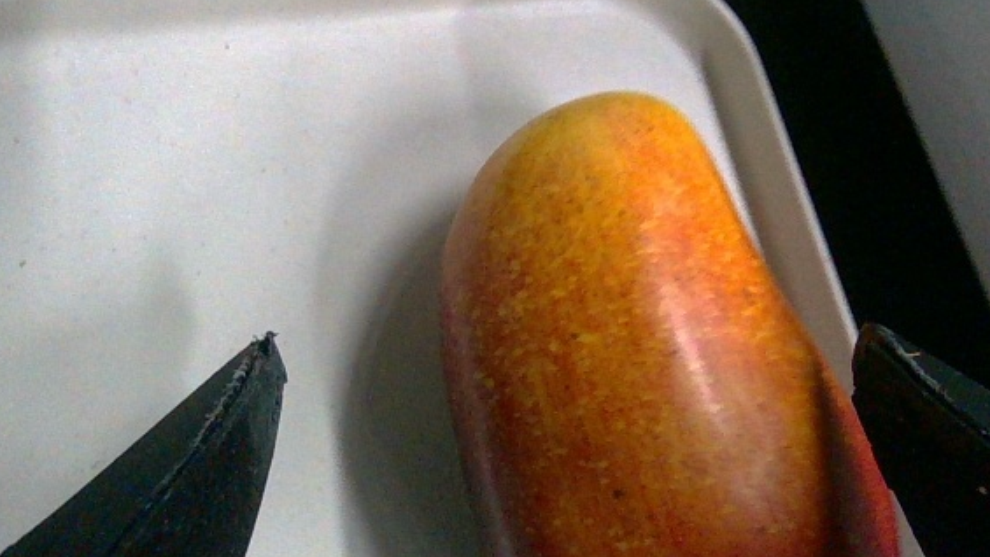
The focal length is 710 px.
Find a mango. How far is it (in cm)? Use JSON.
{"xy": [661, 286], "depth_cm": 9.2}
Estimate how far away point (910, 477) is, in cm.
9.0
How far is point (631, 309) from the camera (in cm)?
9.1
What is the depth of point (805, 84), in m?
0.18
